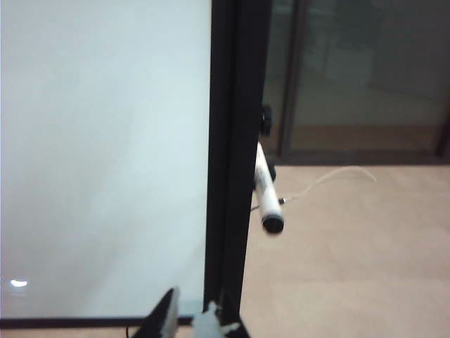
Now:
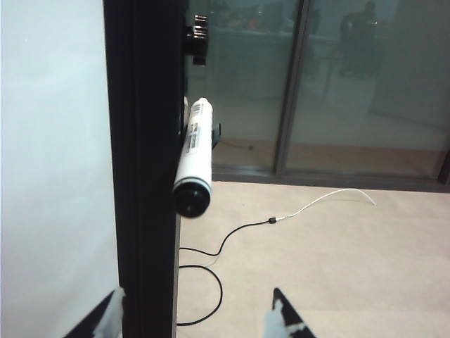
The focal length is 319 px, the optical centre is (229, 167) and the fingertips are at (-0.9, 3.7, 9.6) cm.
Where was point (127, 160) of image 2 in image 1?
[219, 195]
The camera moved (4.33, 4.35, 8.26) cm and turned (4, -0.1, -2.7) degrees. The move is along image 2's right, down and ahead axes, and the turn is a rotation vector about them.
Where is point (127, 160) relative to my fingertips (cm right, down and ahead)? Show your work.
Same point in image 1: (219, 195)
Lens distortion: small
Without the rotation = (219, 195) rotated by (-4, 0.1, 2.7) degrees = (218, 217)
Disparity in x = 218 - 127 = 91 px
Pixels from centre = 218 - 229 = -11 px
Depth = (focal length × move right - pixels from centre × move ahead) / disparity = (319 × 4.33 - (-11) × 8.26) / 91 = (1381.27 - (-90.86)) / 91 = 1472.13 / 91 = 16.2 cm
Right of the camera = (x - centre x) × depth / focal length = (127 - 229) × 16.2 / 319 = -5.2 cm
Down from the camera = (y - centre y) × depth / focal length = (160 - 167) × 16.2 / 319 = -0.4 cm
From the fingertips = (right, down, depth) - fingertips = (-5.2, -0.4, 16.2) - (-0.9, 3.7, 9.6) = (-4.3, -4.1, 6.6) cm
Is that point where the fingertips would close? no
